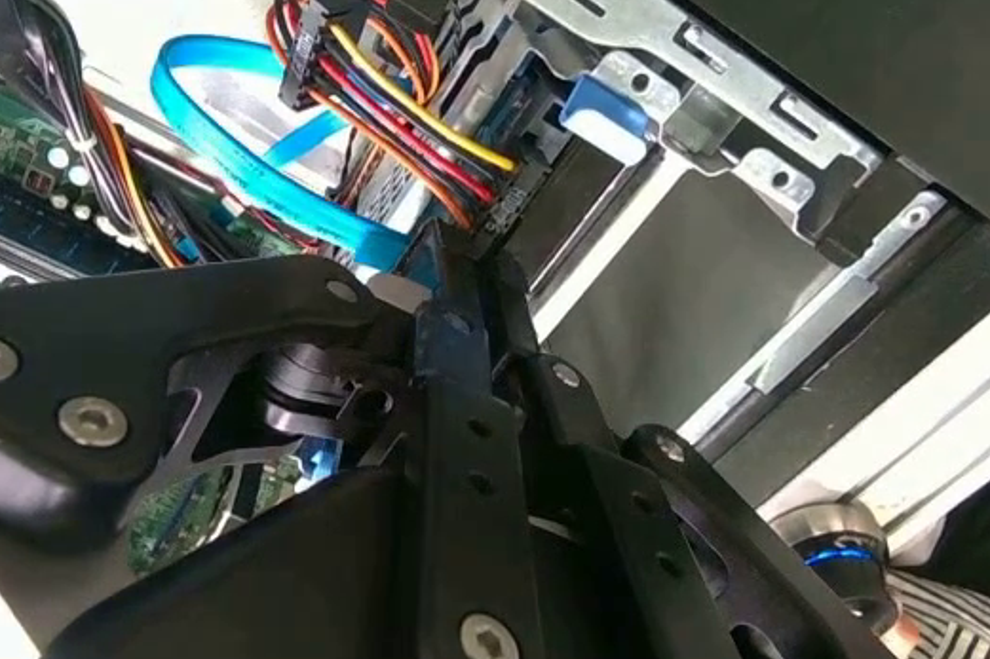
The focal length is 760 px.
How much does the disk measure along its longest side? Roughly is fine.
2cm

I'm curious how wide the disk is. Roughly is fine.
1cm

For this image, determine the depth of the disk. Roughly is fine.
14cm

